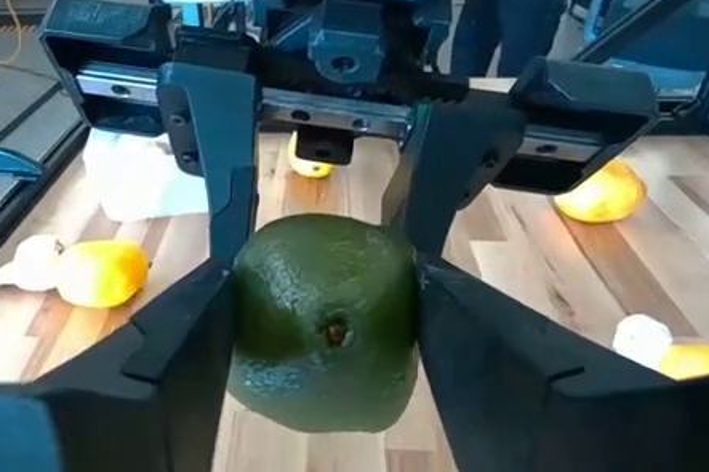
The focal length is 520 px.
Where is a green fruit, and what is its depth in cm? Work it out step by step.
Pixel: (325, 365)
Edge pixels: (323, 215), (323, 431)
Span in pixels = 431 - 215 = 216 px
Real span: about 4.4 cm
Distance = focal length * real span / span in pixels = 520 * 4.4 / 216 = 10.6 cm
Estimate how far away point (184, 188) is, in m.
0.47
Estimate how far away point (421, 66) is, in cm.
16.8
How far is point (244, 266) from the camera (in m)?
0.10
